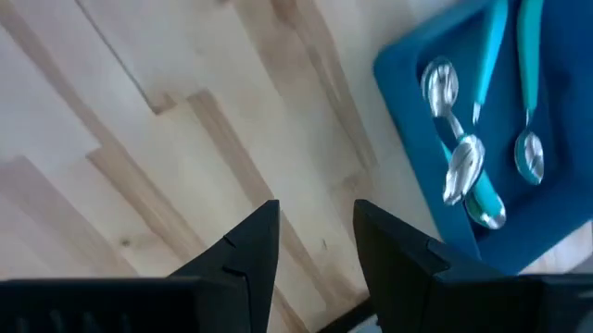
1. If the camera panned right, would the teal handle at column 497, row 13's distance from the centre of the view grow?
no
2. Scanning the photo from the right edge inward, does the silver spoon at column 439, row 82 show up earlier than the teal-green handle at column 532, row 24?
no
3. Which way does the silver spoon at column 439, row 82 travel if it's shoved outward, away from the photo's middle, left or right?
right
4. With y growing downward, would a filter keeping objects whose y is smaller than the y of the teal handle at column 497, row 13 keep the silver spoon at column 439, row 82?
no
